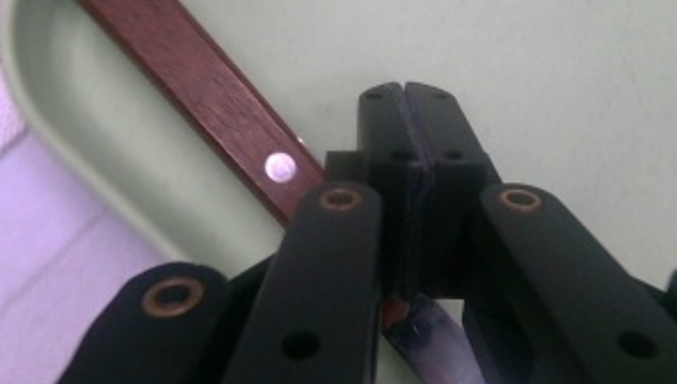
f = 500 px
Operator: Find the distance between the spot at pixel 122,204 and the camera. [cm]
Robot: 9.8 centimeters
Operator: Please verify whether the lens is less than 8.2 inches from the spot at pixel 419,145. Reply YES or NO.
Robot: YES
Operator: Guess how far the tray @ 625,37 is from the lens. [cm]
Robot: 11.4 centimeters
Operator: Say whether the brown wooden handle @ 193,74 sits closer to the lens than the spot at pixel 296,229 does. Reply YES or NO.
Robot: NO
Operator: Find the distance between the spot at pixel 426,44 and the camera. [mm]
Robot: 112 millimeters
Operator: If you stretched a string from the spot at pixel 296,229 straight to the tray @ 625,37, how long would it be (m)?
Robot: 0.095 meters
